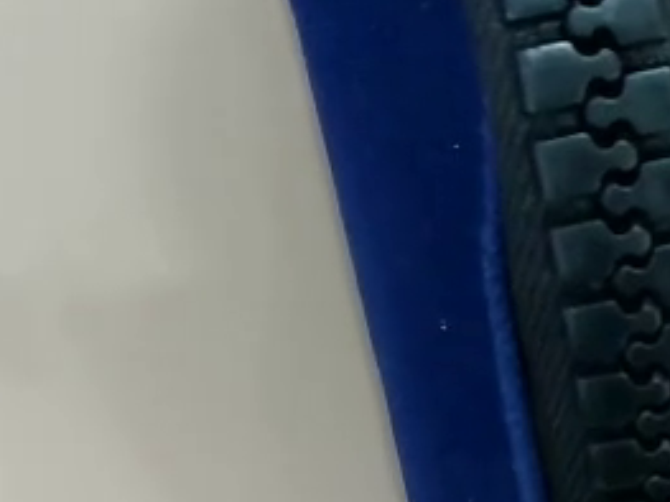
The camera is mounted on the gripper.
Q1. Check the photo: how much farther is the surface at [393, 393] than the surface at [533, 217]? (Unit: centimeters) A rough figure will do.
A1. 10

Q2. Is the surface at [278, 11] more distant from the camera than 40 cm? Return a boolean.
A2. False

Q3. Please report the distance between the lens and the surface at [212, 253]. (Unit: centimeters) A rough figure will do.
A3. 19

Q4. Does the surface at [182, 258] or the surface at [342, 82] sit farther from the camera?
A4. surface at [182, 258]

Q5. The surface at [416, 14] is how far from the camera? (Unit: centimeters) A rough figure will do.
A5. 14

Q6. Estimate the real-world distance between the surface at [212, 253] and the surface at [416, 14]. (Unit: centimeters) A rough figure will do.
A6. 7

